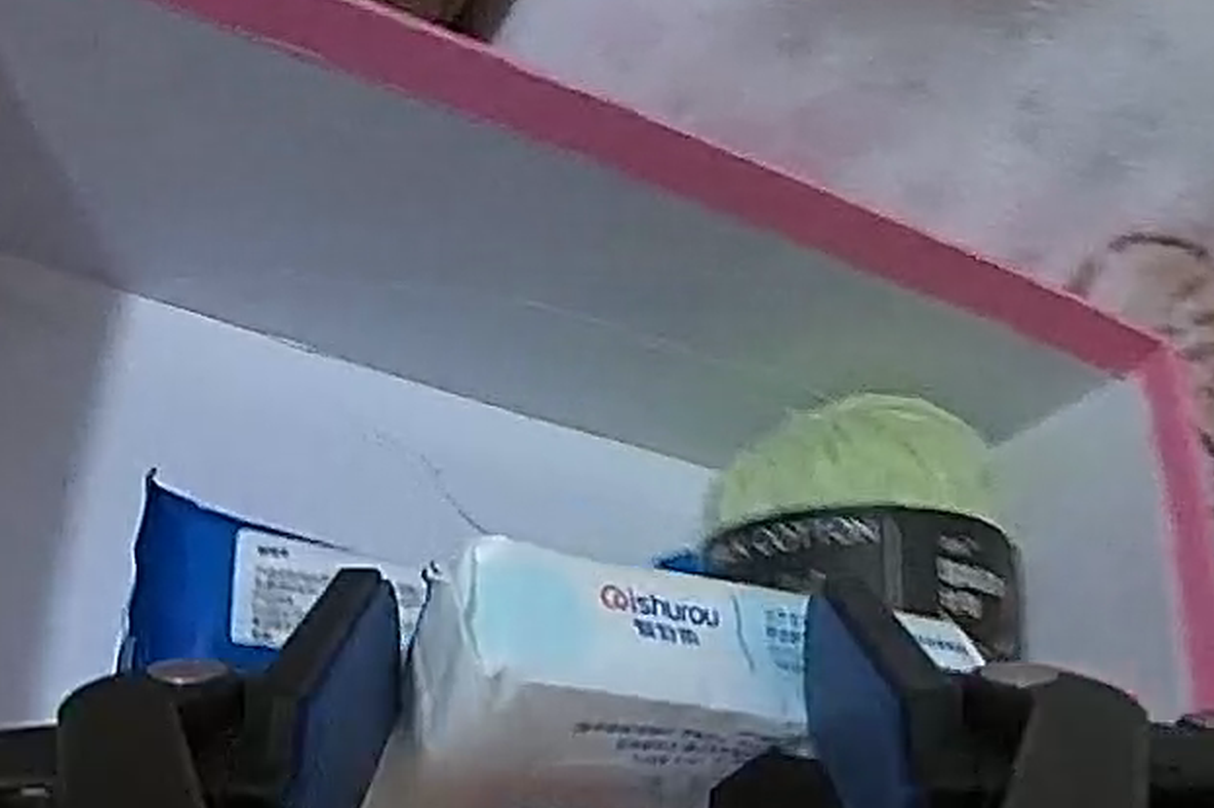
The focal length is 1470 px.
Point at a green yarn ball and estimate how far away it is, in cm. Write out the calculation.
Location: (863, 451)
Edges: (728, 466), (988, 457)
Span in the image = √((988 − 728)² + (466 − 457)²) = 260 px
Actual span ≈ 5.5 cm
Distance = focal length × actual span ÷ span in the image = 1470 × 5.5 ÷ 260 = 31.1 cm
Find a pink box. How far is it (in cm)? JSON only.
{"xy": [49, 198], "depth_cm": 26.4}
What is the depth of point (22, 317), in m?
0.28
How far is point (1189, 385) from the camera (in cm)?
32.3
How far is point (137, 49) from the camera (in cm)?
22.8
